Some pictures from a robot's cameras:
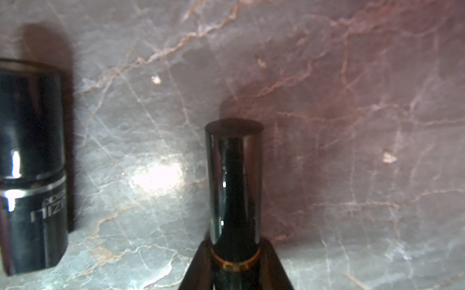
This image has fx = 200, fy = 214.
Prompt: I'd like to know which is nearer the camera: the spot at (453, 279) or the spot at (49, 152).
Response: spot at (49, 152)

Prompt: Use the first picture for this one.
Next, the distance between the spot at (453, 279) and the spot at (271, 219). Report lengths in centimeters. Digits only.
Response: 10.1

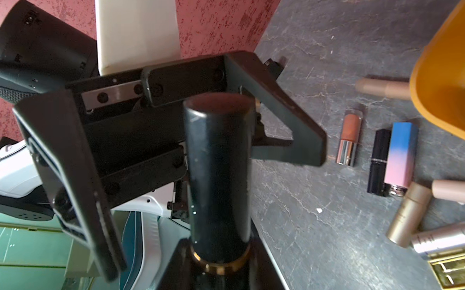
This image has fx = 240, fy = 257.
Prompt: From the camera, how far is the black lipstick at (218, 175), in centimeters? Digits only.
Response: 6.7

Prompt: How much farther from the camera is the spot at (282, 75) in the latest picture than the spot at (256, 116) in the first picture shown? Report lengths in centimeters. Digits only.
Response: 44.0

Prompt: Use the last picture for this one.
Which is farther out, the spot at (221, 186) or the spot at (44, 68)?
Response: spot at (44, 68)

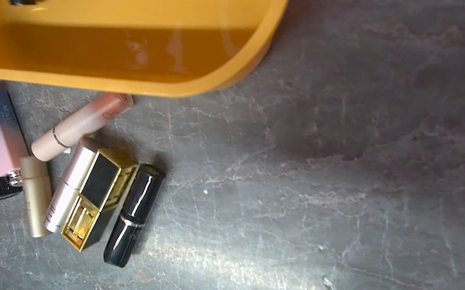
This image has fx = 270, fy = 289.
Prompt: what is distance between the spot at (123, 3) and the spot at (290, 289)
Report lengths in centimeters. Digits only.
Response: 22.1

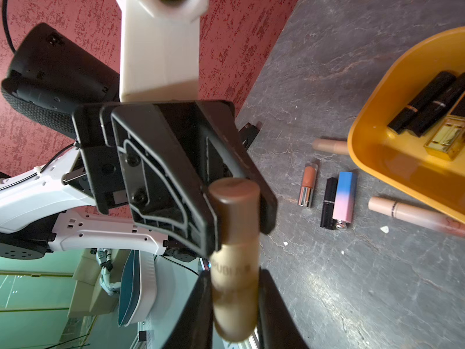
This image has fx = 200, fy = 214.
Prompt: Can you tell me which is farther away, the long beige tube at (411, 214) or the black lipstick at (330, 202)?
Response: black lipstick

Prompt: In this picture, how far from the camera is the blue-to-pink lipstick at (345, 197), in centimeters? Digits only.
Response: 28.8

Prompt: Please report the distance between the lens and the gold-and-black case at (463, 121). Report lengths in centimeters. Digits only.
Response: 20.6

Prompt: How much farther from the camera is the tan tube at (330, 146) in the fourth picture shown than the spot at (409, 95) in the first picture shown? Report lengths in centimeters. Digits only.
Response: 26.3

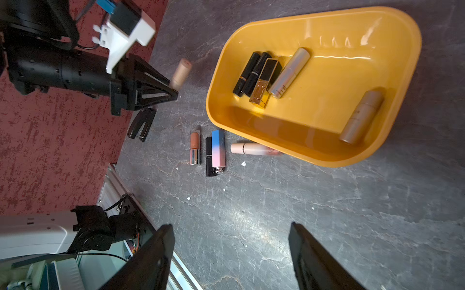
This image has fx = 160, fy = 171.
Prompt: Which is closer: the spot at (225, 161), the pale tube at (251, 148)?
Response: pale tube at (251, 148)

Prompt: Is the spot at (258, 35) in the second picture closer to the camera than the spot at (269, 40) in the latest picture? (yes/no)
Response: No

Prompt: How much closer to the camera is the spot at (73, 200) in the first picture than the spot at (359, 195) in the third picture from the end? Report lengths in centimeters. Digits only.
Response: 8.3

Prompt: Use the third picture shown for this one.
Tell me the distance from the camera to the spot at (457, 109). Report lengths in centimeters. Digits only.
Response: 16.5

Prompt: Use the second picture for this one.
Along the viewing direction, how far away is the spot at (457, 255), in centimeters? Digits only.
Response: 23.7

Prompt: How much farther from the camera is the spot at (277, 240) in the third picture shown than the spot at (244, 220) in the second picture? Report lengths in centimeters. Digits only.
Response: 10.7

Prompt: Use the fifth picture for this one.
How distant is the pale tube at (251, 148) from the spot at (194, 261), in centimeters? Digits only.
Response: 25.0

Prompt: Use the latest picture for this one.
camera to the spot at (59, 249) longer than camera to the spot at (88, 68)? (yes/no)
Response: Yes

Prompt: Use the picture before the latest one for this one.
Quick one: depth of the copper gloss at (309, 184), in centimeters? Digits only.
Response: 34.6

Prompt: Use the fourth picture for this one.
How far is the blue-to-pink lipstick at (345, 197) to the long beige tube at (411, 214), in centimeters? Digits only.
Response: 7.5

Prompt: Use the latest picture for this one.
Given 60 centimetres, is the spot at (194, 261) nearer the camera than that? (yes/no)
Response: Yes

